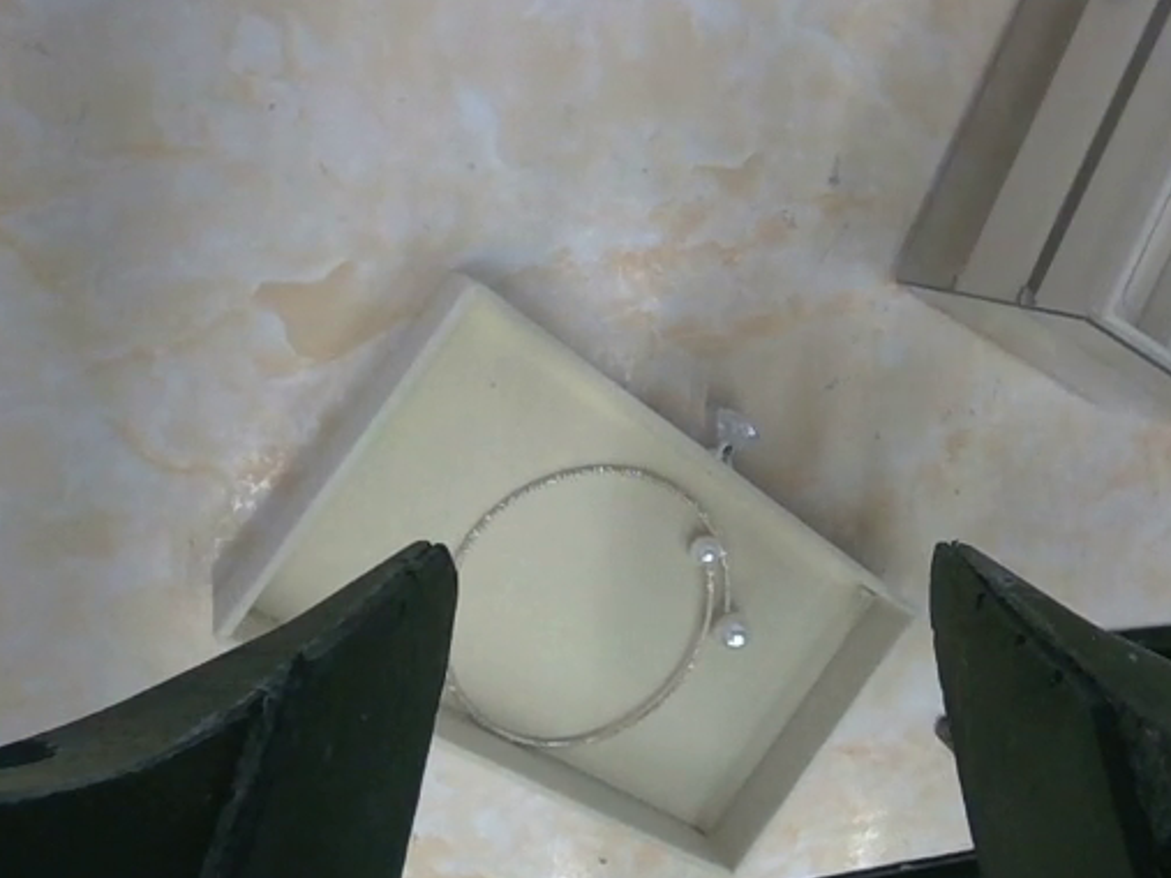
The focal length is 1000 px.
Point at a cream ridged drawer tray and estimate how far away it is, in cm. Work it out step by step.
Pixel: (486, 412)
Edges: (455, 744), (680, 433)
Size in the image = sqrt((680 - 455)^2 + (744 - 433)^2) = 384 px
Physical size: about 13.9 cm
Depth = focal length * physical size / size in the image = 1000 * 13.9 / 384 = 36.2 cm
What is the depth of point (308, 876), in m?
0.09
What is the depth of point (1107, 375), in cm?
37.2
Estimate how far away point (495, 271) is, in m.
0.33
